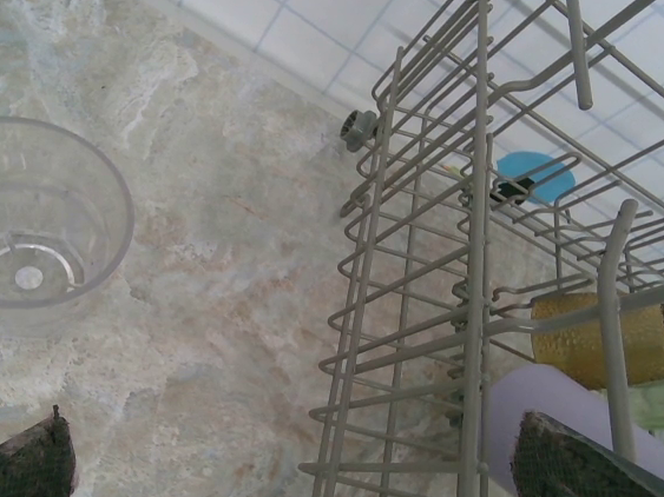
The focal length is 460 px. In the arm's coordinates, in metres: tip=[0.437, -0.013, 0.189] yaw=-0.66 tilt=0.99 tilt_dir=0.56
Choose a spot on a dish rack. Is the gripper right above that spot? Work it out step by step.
Dish rack: at (440, 91)
Going straight down, the gripper lands at: (134, 468)
Gap right in the picture ~ 0.218 m
Gap up in the picture ~ 0.319 m
Picture right, in the arm's axes = (cos(yaw), sin(yaw)) = (cos(-0.66), sin(-0.66)) = (0.790, -0.613)
Picture up, in the arm's axes = (-sin(yaw), cos(yaw)) = (0.613, 0.790)
Move = gap right * picture right + gap up * picture up = 0.218 * (0.790, -0.613) + 0.319 * (0.613, 0.790) = (0.368, 0.118) m
New position = tip + move = (0.437, -0.013) + (0.368, 0.118) = (0.805, 0.105) m
Length of the move = sqrt(0.368**2 + 0.118**2) = 0.386 m
Lined up (within 0.02 m)? 0.386 >= 0.02, so no
